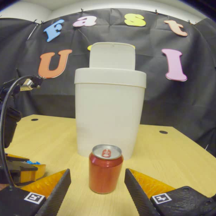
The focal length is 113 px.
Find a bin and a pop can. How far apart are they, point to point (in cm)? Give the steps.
Bin: pixel (109, 112), depth ≈ 29.5 cm
Pop can: pixel (105, 168), depth ≈ 17.4 cm
Difference in the image plane ≈ 11.9 cm
Depth difference = 29.5 − 17.4 = 12.1 cm
Total distance = √(difference in the image plane² + depth difference²) = √(11.9² + 12.1²) = 17.0 cm
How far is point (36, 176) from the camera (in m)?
0.185
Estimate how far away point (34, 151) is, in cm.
35.0
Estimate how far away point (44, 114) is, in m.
0.883
